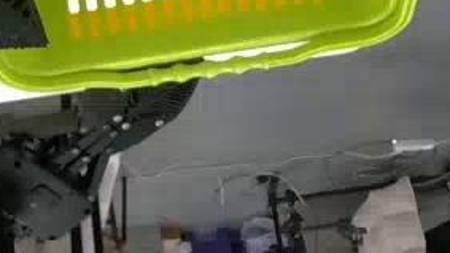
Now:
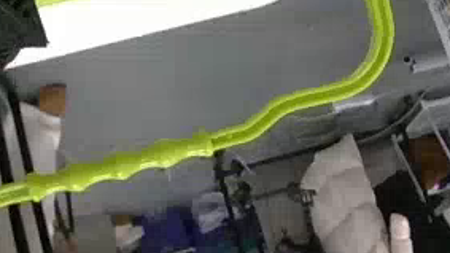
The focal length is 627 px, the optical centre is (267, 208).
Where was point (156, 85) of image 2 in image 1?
[223, 109]
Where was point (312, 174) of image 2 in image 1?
[364, 212]
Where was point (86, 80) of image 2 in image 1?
hidden
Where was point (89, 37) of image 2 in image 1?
hidden
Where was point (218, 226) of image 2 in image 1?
[265, 251]
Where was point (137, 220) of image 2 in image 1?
[186, 235]
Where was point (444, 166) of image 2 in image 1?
out of view
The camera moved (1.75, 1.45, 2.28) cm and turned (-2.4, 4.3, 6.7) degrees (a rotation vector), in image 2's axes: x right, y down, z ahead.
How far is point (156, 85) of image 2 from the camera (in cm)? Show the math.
Match in image 1: (223, 109)
Lens distortion: small
Without the rotation = (223, 109) rotated by (2.4, -4.3, -6.7) degrees = (162, 90)
Shift in x = 162 − 156 = 6 px, too small to triangulate
Estimated depth ≈ 259.7 cm
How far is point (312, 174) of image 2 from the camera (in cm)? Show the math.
Match in image 1: (364, 212)
Lens distortion: small
Without the rotation = (364, 212) rotated by (2.4, -4.3, -6.7) degrees = (315, 177)
Shift in x = 315 − 312 = 3 px, too small to triangulate
Estimated depth ≈ 339.2 cm
